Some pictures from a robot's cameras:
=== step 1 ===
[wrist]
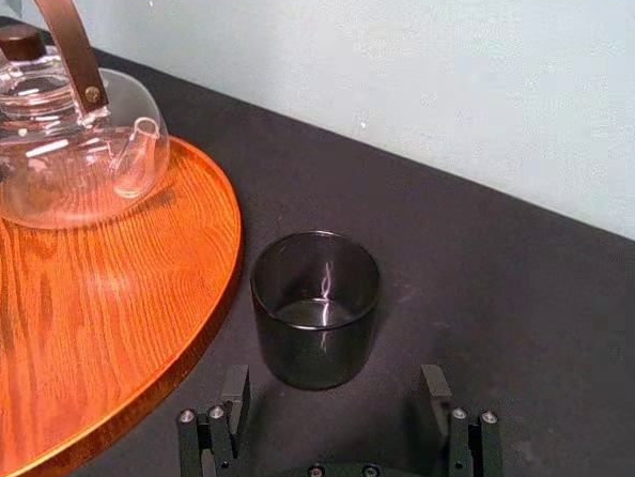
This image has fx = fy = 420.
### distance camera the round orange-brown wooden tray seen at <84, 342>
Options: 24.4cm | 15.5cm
24.4cm

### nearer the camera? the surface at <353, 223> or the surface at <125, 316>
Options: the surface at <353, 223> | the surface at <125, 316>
the surface at <125, 316>

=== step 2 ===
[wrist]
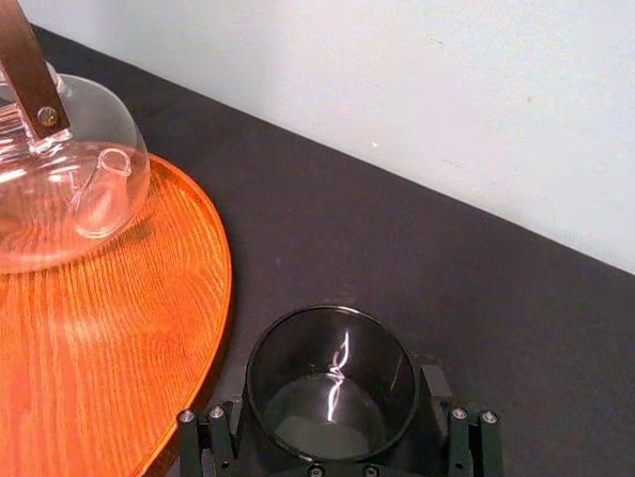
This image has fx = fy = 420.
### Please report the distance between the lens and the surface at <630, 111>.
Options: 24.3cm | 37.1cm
24.3cm

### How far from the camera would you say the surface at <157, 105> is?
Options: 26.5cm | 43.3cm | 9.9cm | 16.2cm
43.3cm

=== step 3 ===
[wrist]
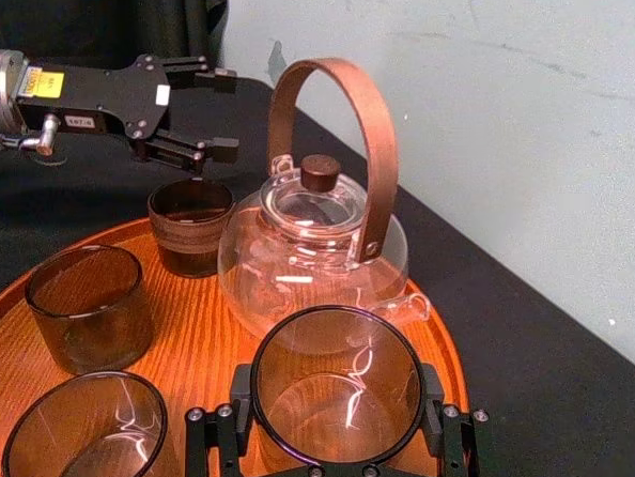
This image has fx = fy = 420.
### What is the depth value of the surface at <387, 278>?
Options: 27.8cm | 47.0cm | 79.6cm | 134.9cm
27.8cm

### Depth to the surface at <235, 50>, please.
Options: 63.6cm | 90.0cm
90.0cm

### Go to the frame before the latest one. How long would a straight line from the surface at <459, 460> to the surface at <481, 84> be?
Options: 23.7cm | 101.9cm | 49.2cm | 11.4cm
23.7cm

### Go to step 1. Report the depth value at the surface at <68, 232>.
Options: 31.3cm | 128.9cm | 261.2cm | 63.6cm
31.3cm

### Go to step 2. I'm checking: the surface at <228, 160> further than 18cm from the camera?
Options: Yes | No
Yes

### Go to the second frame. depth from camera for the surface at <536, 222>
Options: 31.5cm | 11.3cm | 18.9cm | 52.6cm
31.5cm

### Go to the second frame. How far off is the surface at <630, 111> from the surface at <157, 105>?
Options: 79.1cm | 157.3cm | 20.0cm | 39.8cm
39.8cm

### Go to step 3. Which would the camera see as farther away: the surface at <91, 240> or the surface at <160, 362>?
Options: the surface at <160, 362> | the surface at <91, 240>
the surface at <91, 240>

